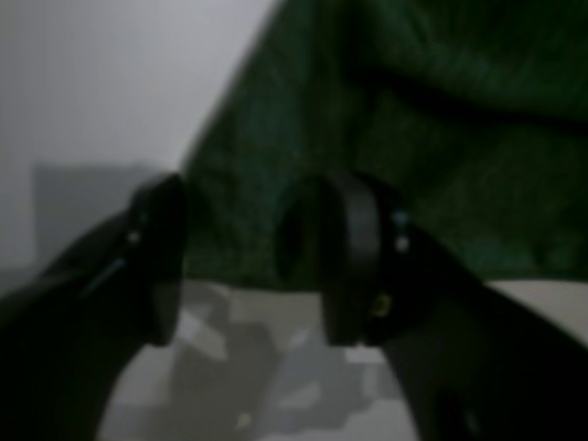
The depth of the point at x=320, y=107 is 129 mm.
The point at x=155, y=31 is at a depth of 122 mm.
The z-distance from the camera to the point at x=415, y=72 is 128 mm.
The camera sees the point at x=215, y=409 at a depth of 154 mm.
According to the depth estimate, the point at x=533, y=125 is 138 mm from the camera.
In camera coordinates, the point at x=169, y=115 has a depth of 127 mm.
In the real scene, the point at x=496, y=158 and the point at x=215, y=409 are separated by 135 mm, point to point.
